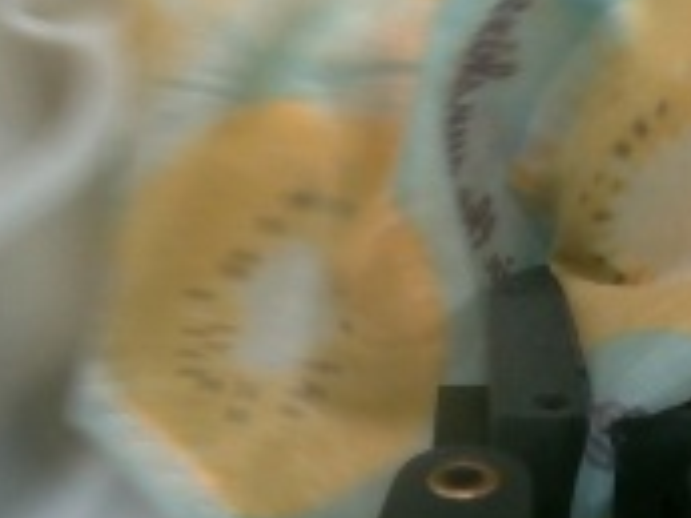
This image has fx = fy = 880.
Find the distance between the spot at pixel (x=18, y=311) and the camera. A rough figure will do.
5 inches.
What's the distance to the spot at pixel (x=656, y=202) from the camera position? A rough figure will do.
4 inches.
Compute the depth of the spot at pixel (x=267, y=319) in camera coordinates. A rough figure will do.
5 inches.
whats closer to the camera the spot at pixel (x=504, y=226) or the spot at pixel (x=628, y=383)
The spot at pixel (x=628, y=383).
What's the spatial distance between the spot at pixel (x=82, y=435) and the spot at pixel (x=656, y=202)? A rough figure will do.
3 inches.
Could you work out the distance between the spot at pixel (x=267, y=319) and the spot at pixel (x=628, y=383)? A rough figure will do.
2 inches.
